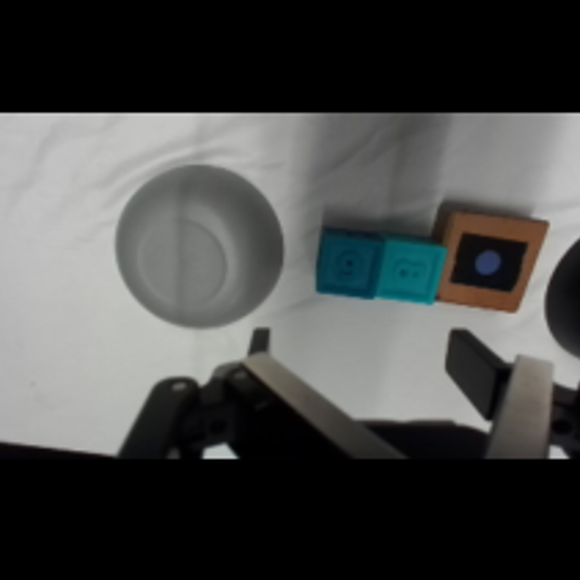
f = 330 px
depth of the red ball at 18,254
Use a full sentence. I'd need a view that shows the red ball, and this one doesn't.
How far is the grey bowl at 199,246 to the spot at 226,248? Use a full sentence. The vector from the grey bowl at 199,246 to the spot at 226,248 has a length of 1.0 in.
